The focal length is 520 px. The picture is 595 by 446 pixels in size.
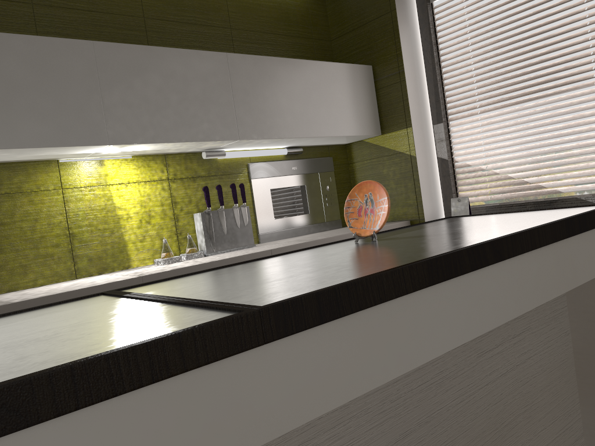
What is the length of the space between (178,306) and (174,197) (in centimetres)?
182

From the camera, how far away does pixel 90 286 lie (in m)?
1.92

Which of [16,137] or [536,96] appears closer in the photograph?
[16,137]

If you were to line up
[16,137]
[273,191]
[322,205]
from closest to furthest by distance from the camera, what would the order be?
1. [16,137]
2. [273,191]
3. [322,205]

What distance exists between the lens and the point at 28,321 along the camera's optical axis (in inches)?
39.0

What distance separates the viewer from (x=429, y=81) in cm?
309

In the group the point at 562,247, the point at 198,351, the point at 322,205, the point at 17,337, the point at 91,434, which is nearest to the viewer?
the point at 91,434

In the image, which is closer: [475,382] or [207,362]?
[207,362]

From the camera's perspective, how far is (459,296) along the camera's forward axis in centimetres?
108

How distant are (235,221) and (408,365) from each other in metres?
1.84

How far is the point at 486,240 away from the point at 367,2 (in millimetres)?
2432

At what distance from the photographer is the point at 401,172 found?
3.14m

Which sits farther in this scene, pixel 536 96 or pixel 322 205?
pixel 322 205

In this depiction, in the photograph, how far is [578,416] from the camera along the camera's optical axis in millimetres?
1842

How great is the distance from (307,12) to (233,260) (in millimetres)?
1863

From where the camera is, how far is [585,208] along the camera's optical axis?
5.50 feet

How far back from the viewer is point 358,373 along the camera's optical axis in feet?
2.89

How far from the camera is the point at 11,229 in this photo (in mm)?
2178

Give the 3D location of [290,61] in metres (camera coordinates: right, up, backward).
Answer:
(-0.04, 0.87, -2.77)

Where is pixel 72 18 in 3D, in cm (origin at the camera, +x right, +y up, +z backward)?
(-104, 95, -239)

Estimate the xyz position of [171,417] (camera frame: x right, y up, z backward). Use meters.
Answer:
(-0.16, -0.25, -0.66)

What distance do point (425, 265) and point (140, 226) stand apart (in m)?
1.84

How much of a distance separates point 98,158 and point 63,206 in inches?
10.8
